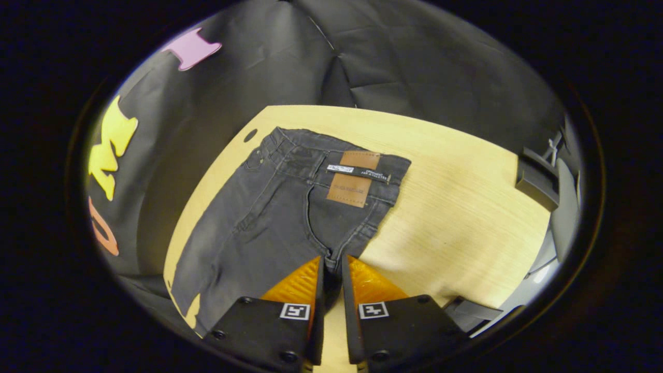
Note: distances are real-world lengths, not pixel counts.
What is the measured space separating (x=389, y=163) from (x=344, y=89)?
704 mm

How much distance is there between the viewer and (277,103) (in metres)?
0.539

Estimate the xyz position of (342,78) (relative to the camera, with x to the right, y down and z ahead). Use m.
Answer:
(0.040, -0.574, 0.587)

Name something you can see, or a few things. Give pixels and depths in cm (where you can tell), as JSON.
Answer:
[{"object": "wooden table", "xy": [456, 207], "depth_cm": 11.2}, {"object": "dark stand", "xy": [536, 181]}]

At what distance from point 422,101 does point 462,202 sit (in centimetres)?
71.0

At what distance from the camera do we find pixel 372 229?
0.452 ft

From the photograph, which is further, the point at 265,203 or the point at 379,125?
the point at 265,203

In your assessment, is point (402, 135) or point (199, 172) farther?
point (199, 172)

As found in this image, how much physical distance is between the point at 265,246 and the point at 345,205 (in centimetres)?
11.9

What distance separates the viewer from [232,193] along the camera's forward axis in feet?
0.935

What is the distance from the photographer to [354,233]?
0.143 metres

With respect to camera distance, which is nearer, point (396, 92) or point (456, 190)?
point (456, 190)

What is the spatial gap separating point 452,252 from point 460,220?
30 mm

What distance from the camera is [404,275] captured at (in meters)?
0.107

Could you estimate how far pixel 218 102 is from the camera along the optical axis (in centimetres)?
38.0

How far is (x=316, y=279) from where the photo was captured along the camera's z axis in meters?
0.097

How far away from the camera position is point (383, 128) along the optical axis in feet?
0.616

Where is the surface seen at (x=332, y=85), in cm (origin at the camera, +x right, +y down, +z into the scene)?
(-0.2, -52.1, 58.7)
